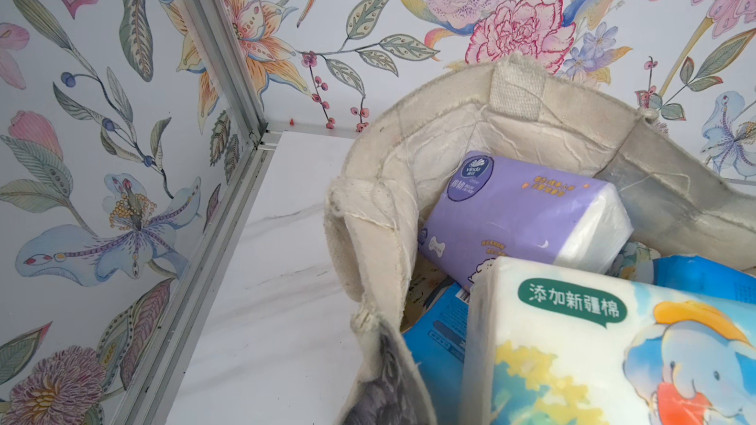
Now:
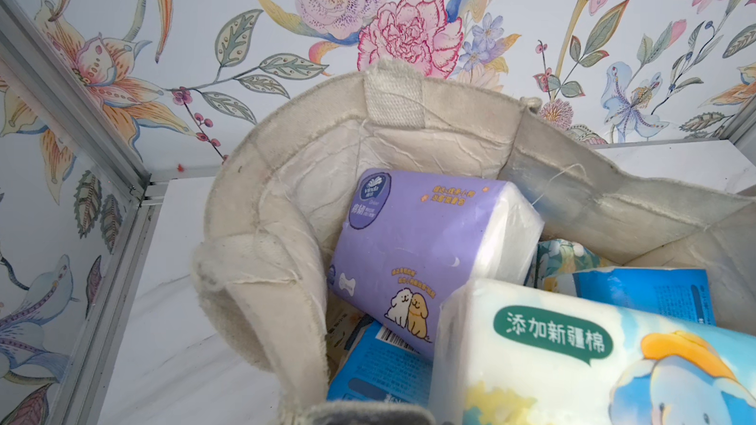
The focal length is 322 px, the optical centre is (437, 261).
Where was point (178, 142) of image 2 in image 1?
[295, 99]
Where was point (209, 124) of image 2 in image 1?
[325, 88]
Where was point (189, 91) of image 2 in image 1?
[316, 56]
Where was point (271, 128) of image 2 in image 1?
[413, 101]
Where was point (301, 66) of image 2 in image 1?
[416, 48]
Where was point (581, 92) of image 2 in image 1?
[682, 117]
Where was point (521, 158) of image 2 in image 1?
[623, 165]
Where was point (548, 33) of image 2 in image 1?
[661, 51]
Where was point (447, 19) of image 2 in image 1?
[562, 23]
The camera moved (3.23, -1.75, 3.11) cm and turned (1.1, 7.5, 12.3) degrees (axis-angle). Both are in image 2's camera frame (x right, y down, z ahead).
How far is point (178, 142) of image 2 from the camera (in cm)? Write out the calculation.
Match in image 1: (295, 99)
Lens distortion: small, but non-square pixels can throw off triangulation
Depth ≈ 49.7 cm
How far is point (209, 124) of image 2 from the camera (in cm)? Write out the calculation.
Match in image 1: (325, 88)
Lens distortion: small, but non-square pixels can throw off triangulation
Depth ≈ 48.8 cm
